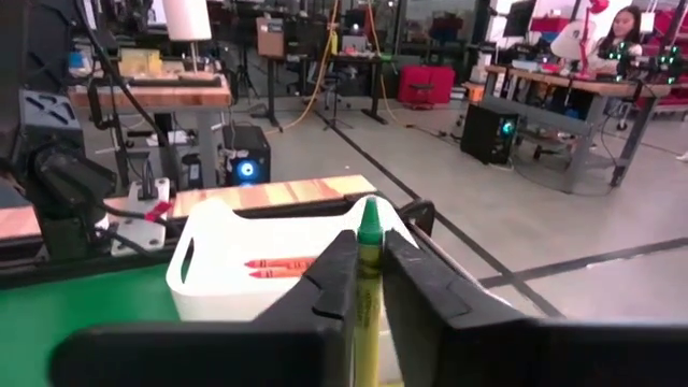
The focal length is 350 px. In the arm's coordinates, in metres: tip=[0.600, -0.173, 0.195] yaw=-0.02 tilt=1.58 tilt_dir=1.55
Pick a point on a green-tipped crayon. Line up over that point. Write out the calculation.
Green-tipped crayon: at (370, 258)
Where the gripper would land: (375, 250)
Gap right in the picture ≈ -0.003 m
Gap up in the picture ≈ -0.007 m
Picture right, in the arm's axes = (cos(yaw), sin(yaw)) = (cos(-0.02), sin(-0.02)) = (1.000, -0.020)
Picture up, in the arm's axes = (-sin(yaw), cos(yaw)) = (0.020, 1.000)
Move = gap right × picture right + gap up × picture up = -0.003 × (1.000, -0.020) + (-0.007) × (0.020, 1.000) = (-0.003, -0.007) m
New position = tip + move = (0.600, -0.173) + (-0.003, -0.007) = (0.597, -0.180) m
Distance to move = √((-0.003)² + (-0.007)²) = 0.008 m
Lined up before moving (within 0.02 m)? 0.008 < 0.02, so yes
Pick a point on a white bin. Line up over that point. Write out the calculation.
White bin: at (231, 268)
Where the gripper would land: (375, 250)
Gap right in the picture ≈ -0.105 m
Gap up in the picture ≈ 0.182 m (measured parallel to the ground, though from here the point appears below the landing spot)
Picture right, in the arm's axes = (cos(yaw), sin(yaw)) = (cos(-0.02), sin(-0.02)) = (1.000, -0.020)
Picture up, in the arm's axes = (-sin(yaw), cos(yaw)) = (0.020, 1.000)
Move = gap right × picture right + gap up × picture up = -0.105 × (1.000, -0.020) + 0.182 × (0.020, 1.000) = (-0.101, 0.184) m
New position = tip + move = (0.600, -0.173) + (-0.101, 0.184) = (0.499, 0.011) m
Distance to move = √((-0.101)² + 0.184²) = 0.210 m
Lined up before moving (within 0.02 m)? 0.210 ≥ 0.02, so no
